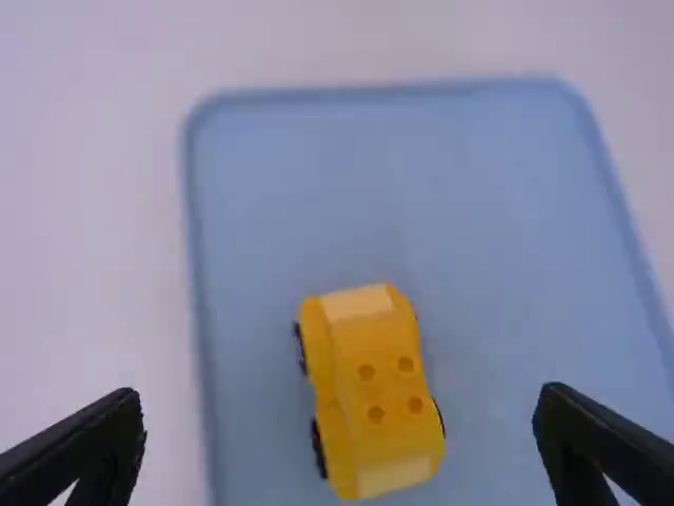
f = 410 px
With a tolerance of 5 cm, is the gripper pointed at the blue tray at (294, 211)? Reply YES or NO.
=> YES
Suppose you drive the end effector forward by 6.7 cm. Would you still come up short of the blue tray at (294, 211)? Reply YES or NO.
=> YES
